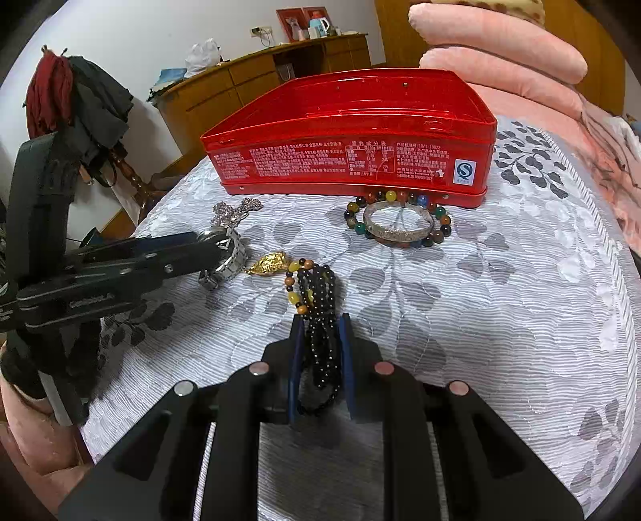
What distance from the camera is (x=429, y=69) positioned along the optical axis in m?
0.23

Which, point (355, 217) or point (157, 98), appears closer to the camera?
point (355, 217)

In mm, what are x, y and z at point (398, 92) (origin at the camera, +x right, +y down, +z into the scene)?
(110, -244, 278)

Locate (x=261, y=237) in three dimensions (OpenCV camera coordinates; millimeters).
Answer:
(-46, -20, 184)

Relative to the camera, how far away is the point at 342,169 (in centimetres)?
17.2

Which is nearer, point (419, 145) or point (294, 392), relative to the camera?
point (294, 392)

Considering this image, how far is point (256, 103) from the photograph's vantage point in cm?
25.2

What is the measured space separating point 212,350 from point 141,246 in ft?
0.34

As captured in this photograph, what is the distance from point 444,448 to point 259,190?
228 mm

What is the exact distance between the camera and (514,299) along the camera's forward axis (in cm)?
10.8

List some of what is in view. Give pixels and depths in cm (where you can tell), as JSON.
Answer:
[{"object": "grey-and-white leaf-patterned bedspread", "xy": [500, 280], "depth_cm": 11.7}, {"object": "small gold nugget-shaped charm", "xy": [270, 263], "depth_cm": 15.4}, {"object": "silver bangle", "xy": [398, 224]}]

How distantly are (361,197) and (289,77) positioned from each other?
77.15 inches

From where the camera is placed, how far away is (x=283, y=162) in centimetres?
18.4

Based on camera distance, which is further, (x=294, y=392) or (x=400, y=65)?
(x=400, y=65)

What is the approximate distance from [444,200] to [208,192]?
0.24 meters

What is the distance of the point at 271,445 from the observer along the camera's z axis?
92 mm

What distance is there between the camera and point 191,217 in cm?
23.0

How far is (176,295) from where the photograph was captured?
0.17 m
